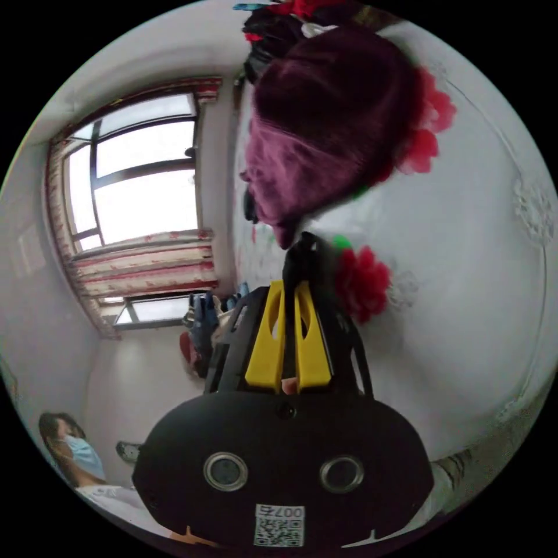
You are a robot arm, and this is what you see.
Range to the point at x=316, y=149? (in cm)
The camera is 15.3 centimeters from the point at x=316, y=149.
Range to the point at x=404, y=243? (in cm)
The camera is 11.9 centimeters from the point at x=404, y=243.
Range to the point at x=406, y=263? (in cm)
The camera is 12.0 centimeters from the point at x=406, y=263.
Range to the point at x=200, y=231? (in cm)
The camera is 181.2 centimeters from the point at x=200, y=231.
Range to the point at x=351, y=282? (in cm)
The camera is 19.3 centimeters from the point at x=351, y=282.
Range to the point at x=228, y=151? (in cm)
The camera is 145.3 centimeters from the point at x=228, y=151.
